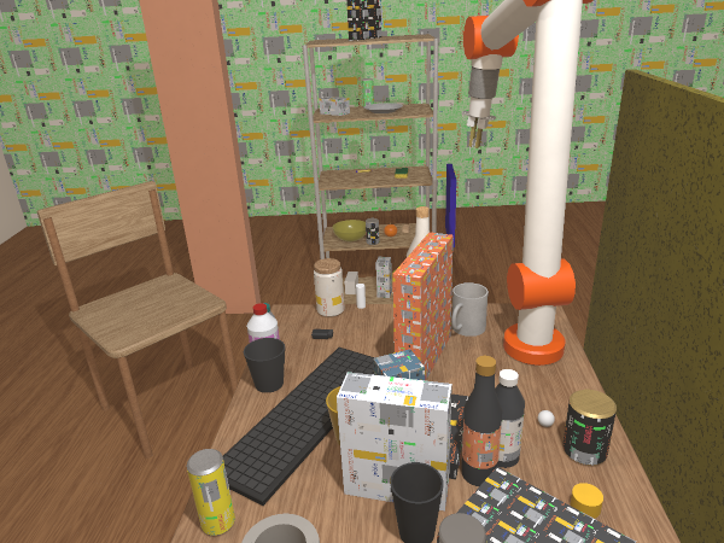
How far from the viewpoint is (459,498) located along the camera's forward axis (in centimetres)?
91.2

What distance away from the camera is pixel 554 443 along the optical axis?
1.014 metres

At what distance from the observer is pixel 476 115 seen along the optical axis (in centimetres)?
148.6

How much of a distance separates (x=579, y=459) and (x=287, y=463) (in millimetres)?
502

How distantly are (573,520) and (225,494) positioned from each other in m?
0.519

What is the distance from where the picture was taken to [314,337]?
1351 millimetres

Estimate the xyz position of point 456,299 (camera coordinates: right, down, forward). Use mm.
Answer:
(222, 67, 1318)

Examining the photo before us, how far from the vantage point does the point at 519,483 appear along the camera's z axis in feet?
2.922

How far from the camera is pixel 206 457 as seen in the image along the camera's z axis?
834mm

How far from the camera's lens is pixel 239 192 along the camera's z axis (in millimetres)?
2588

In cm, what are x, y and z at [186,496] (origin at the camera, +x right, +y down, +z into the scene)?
(-57.6, 73.7, 182.8)

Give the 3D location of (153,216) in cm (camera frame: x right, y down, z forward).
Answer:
(-80.9, -21.3, 215.9)

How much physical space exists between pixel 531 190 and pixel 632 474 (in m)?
0.542

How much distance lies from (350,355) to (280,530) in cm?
48.3

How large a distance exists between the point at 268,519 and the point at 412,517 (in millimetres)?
215

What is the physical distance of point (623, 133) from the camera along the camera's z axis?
122.9 centimetres

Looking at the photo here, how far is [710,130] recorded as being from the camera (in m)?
0.879
